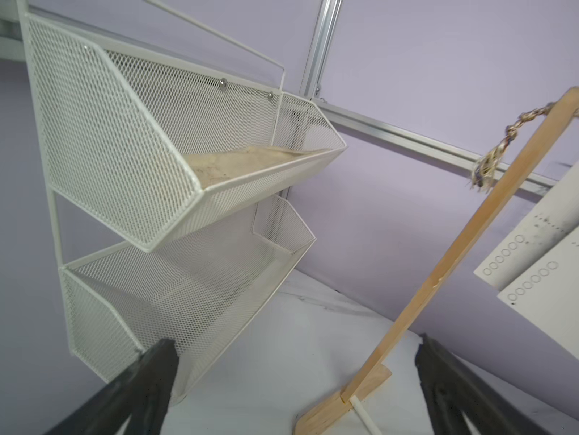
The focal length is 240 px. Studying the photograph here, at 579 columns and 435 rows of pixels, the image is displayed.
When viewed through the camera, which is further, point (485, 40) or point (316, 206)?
point (316, 206)

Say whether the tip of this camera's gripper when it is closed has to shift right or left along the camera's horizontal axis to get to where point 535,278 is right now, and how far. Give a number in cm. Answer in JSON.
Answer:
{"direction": "right", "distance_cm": 20.5}

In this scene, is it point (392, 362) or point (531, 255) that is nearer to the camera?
point (531, 255)

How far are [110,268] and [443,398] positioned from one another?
286mm

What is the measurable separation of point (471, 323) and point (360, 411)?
1.158 feet

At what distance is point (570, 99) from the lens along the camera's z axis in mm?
175

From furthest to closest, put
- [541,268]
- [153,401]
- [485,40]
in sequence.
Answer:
[485,40]
[541,268]
[153,401]

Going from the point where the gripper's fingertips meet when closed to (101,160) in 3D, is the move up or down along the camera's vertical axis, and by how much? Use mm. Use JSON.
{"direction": "up", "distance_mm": 79}

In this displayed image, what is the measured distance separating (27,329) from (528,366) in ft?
2.779

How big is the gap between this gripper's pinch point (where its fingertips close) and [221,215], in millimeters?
120

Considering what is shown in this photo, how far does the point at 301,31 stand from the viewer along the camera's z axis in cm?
44.9

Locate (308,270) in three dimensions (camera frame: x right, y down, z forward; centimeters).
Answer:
(5.5, 14.1, 69.3)

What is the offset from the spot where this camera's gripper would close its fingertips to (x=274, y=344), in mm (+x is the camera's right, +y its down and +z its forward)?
(-33, 174, 369)

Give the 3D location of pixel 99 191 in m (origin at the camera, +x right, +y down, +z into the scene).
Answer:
(-0.113, -0.015, 0.150)

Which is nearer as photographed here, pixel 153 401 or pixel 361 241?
pixel 153 401

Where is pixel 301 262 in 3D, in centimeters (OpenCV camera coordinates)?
(3.5, 12.1, 69.8)

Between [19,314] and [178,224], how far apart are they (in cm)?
20.3

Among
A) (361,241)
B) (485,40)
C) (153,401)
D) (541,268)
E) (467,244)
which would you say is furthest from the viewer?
(361,241)

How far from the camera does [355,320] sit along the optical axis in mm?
565

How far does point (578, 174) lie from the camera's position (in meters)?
0.181

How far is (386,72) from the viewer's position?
1.576ft

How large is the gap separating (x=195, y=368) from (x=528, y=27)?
0.653 meters

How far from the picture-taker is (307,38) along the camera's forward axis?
0.476 m

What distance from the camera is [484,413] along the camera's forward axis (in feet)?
0.209

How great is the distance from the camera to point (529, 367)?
0.518 m

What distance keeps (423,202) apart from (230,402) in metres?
0.496

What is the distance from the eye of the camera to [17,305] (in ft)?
0.708
